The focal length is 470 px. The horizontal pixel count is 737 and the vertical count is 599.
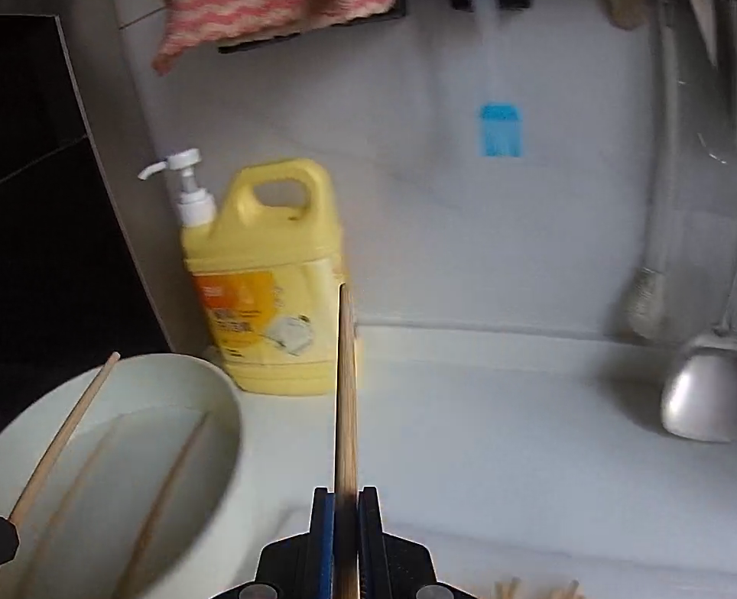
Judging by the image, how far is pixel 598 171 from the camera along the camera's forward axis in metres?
0.34

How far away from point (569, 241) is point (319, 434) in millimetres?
278

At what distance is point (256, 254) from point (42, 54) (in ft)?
1.00

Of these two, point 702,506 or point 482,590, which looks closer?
point 482,590

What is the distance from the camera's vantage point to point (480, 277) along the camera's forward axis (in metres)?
0.42

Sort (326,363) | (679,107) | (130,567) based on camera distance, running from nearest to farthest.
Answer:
(130,567) < (679,107) < (326,363)

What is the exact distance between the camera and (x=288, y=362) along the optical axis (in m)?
0.42

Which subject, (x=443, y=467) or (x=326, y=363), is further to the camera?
(x=326, y=363)

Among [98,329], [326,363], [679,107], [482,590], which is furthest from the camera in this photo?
[98,329]

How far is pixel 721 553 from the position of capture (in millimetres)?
228

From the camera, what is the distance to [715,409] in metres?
0.30

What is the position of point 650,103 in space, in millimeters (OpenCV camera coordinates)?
(219, -167, 301)

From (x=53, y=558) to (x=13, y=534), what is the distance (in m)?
0.21

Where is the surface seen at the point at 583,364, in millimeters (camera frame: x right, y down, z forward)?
(206, 54, 414)

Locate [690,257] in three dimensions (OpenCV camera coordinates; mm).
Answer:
(278, -52, 339)

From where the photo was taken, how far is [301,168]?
0.35 m

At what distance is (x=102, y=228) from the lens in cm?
41.0

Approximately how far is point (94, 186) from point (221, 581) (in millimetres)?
366

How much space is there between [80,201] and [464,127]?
1.186 feet

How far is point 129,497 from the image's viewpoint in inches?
12.82

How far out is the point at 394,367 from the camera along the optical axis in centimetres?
47.0

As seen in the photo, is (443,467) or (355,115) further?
(355,115)

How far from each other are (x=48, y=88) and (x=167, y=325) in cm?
28.9
